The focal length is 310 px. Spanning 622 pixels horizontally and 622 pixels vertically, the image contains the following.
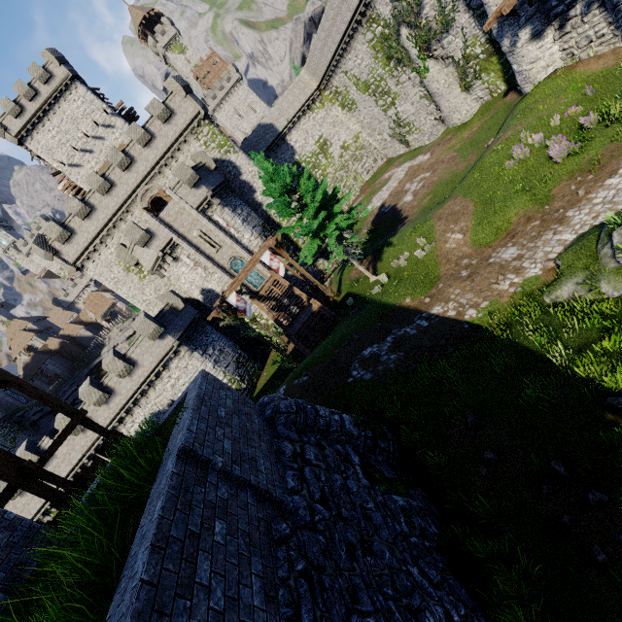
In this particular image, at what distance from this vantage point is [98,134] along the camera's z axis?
38219 millimetres

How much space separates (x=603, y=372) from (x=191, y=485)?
8.74 m

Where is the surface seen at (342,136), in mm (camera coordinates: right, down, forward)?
(4339, -23963, 42719)

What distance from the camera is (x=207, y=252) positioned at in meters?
30.1

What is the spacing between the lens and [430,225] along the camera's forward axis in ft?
64.7

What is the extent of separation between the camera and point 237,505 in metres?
4.58

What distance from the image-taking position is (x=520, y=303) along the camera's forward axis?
38.2ft

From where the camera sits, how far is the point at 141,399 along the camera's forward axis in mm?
27078

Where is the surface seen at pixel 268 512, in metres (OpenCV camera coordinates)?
(-0.67, 3.21, 4.95)

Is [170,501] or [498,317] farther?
[498,317]

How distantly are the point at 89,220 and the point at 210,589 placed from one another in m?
35.6

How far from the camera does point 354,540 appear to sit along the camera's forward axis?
528 cm

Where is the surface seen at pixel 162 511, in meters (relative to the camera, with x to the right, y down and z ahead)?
(-1.72, 2.33, 3.61)

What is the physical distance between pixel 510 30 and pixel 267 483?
89.5 feet

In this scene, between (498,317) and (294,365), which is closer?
(498,317)

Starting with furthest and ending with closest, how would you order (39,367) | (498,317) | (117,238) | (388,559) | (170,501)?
(39,367) → (117,238) → (498,317) → (388,559) → (170,501)

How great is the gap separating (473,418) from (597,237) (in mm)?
7595

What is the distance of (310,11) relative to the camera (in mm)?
67562

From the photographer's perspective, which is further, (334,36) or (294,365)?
(334,36)

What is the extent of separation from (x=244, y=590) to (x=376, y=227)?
30169 millimetres

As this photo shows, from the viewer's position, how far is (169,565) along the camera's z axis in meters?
3.13

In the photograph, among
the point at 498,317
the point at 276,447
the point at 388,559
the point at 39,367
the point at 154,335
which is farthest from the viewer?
the point at 39,367

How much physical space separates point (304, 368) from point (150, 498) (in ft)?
41.3
